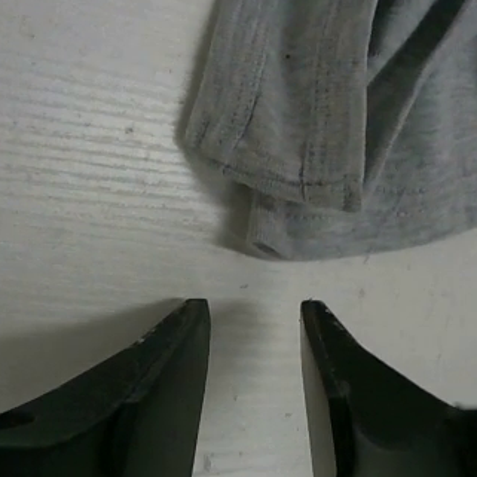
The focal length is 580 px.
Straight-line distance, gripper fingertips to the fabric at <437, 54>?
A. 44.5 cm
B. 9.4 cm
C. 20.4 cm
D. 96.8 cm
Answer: B.
